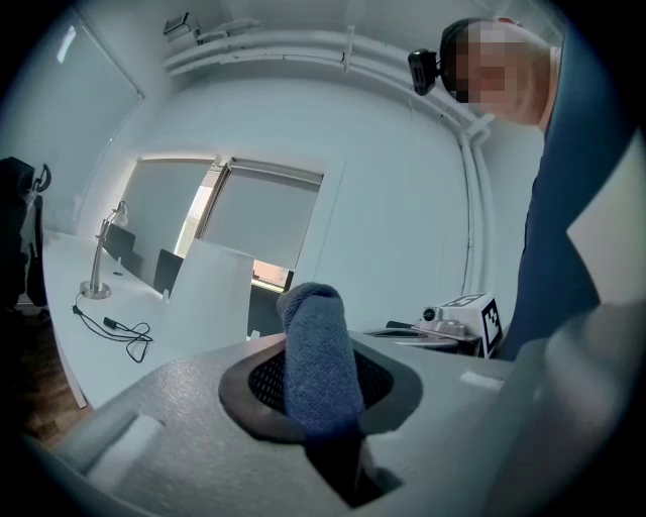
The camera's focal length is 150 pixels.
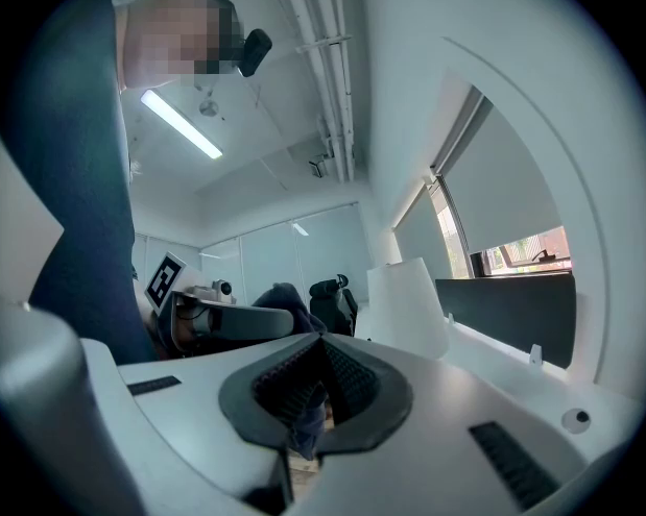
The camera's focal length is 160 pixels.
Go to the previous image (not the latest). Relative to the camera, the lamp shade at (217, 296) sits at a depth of 0.194 m.
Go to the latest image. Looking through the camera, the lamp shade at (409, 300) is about 0.231 m away.
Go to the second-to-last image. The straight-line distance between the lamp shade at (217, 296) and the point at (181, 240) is 1.093 m.
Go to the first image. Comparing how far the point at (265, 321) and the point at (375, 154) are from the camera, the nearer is the point at (265, 321).
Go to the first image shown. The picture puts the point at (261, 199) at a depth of 0.949 m.
